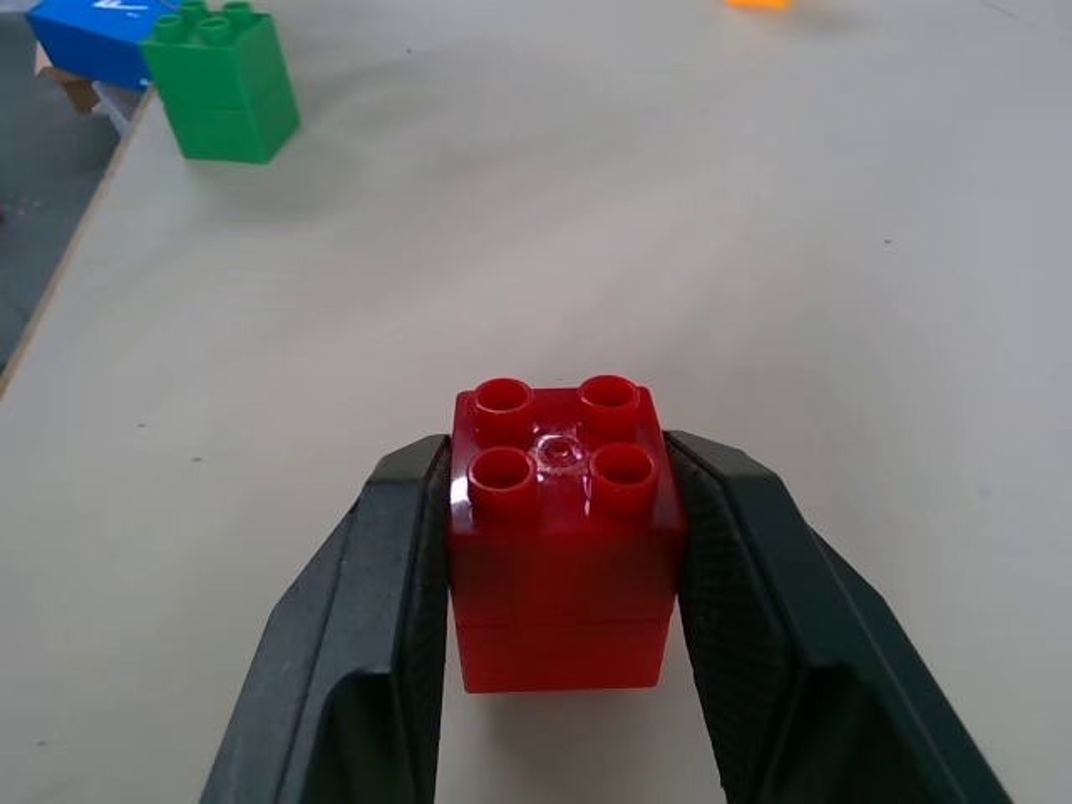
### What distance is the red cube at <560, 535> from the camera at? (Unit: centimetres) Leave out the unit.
8.0

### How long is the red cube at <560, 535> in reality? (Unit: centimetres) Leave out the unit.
4.6

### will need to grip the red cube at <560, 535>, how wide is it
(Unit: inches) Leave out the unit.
1.1

